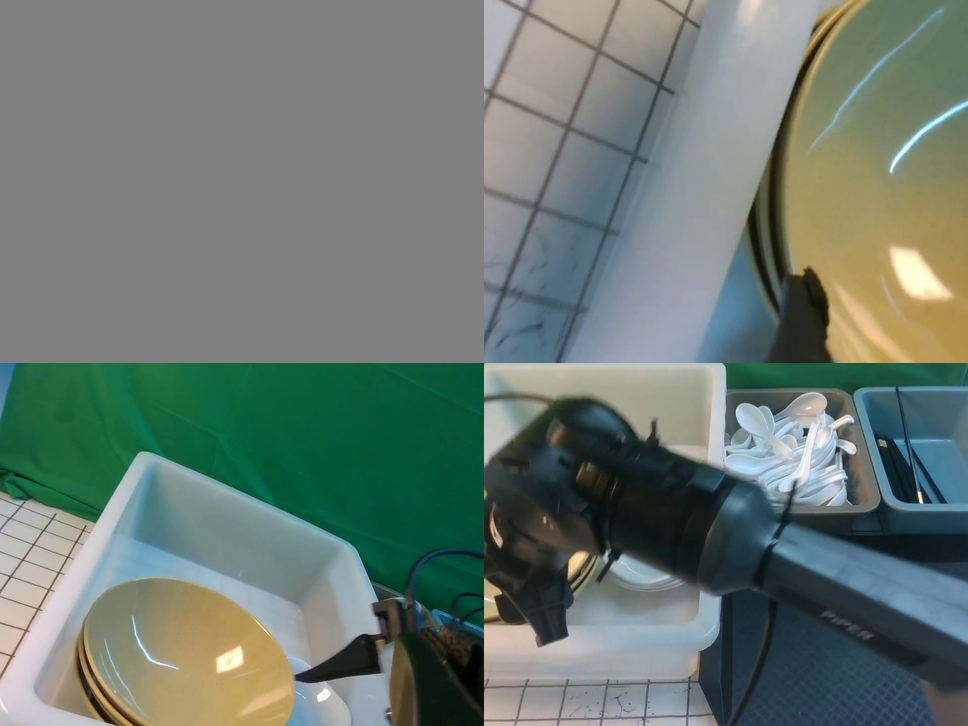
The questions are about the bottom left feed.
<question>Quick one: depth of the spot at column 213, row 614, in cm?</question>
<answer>53.5 centimetres</answer>
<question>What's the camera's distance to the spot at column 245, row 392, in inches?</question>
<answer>27.4 inches</answer>
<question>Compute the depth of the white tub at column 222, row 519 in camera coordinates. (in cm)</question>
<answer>74.9 centimetres</answer>
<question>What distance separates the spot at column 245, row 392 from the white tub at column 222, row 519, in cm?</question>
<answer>20.1 centimetres</answer>
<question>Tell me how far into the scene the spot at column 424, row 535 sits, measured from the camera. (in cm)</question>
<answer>81.2 centimetres</answer>
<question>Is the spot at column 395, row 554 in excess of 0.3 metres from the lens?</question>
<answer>yes</answer>
